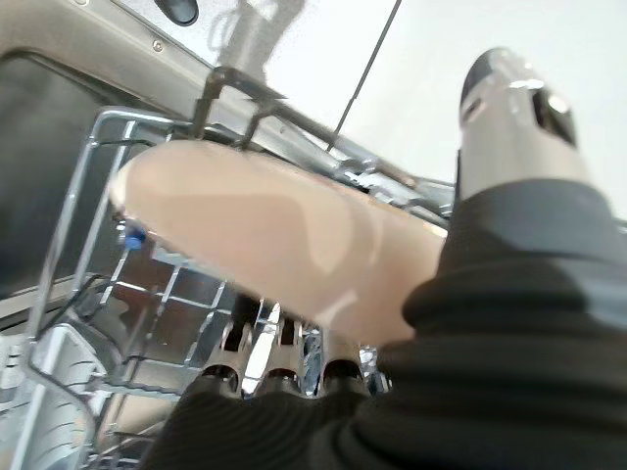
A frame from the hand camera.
- Can you tell how far the surface at <19, 395> is from the camera?
- approx. 209 mm
- Depth of the surface at <19, 390> from the viewer?
- approx. 209 mm
- Tell me the distance between the surface at <19, 390> and the surface at <19, 395>.
- approx. 4 mm
